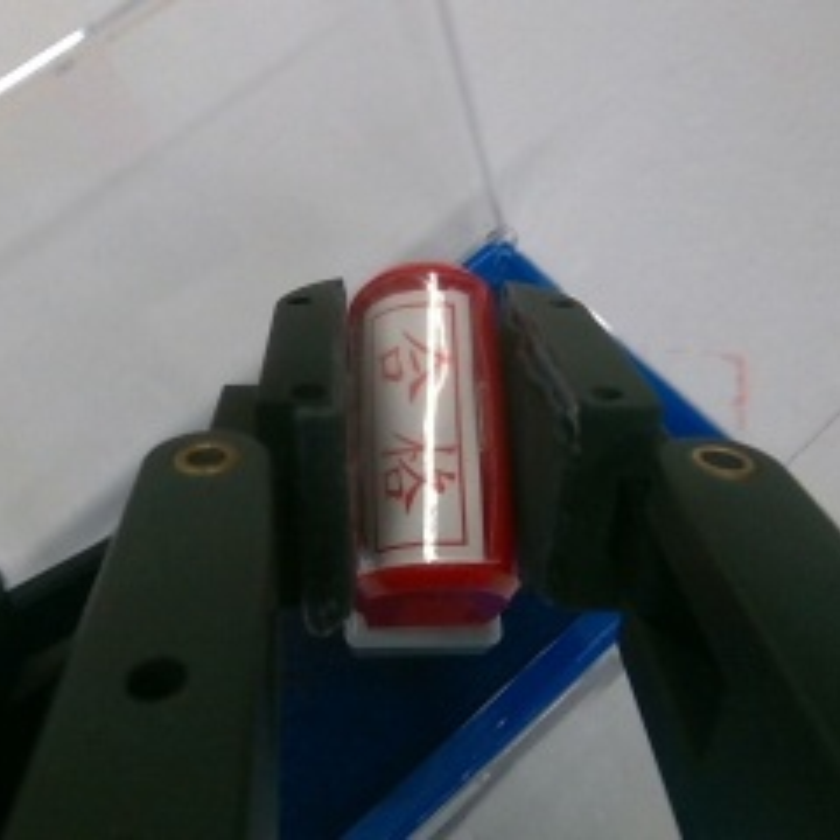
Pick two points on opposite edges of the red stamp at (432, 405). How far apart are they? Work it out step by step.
Physical size ≈ 5.6 cm
Edges: (430, 650), (434, 265)
Size in the image = √((434 − 430)² + (650 − 265)²) = 385 px
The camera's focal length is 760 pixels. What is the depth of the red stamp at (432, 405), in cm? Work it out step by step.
Depth = focal length × physical size ÷ size in the image = 760 × 5.6 ÷ 385 = 11.1 cm
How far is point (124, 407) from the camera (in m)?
0.191
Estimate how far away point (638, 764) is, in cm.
15.1
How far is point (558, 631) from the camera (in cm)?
14.8
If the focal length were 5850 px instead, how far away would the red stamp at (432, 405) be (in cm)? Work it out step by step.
Depth = focal length × physical size ÷ size in the image = 5850 × 5.6 ÷ 385 = 85.1 cm
